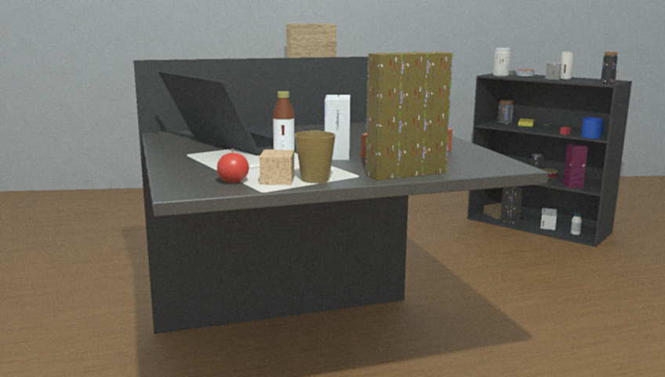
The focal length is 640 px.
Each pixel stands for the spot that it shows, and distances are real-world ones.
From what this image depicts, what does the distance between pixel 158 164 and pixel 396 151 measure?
0.593m

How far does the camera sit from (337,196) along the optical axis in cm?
139.6

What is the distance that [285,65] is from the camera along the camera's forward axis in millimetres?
2117

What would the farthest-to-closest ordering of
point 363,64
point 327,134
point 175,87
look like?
point 363,64 → point 175,87 → point 327,134

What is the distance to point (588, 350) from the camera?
2.130 metres

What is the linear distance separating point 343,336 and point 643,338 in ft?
3.387

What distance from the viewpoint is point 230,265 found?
7.348 feet

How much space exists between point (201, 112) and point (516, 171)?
85.6 centimetres

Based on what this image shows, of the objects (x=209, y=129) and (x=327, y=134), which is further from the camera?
(x=209, y=129)

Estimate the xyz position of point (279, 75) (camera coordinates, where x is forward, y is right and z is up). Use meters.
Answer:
(2.119, -0.175, 0.374)

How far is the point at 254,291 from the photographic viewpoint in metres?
2.292

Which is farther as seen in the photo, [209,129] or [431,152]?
[209,129]

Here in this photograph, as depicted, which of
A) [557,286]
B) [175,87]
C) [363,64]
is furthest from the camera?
[557,286]

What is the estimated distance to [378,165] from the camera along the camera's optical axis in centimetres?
144.8

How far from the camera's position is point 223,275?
88.22 inches

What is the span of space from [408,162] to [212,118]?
1.925 ft

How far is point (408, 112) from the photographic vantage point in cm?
144.6

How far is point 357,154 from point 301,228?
63.1 cm

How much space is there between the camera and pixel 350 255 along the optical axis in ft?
7.776

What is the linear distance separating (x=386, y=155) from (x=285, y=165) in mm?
231

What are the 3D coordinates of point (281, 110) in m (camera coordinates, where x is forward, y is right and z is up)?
(1.641, -0.131, 0.199)

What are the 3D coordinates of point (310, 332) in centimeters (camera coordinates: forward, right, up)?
(223.7, -7.5, -50.1)

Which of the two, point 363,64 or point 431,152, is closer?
point 431,152
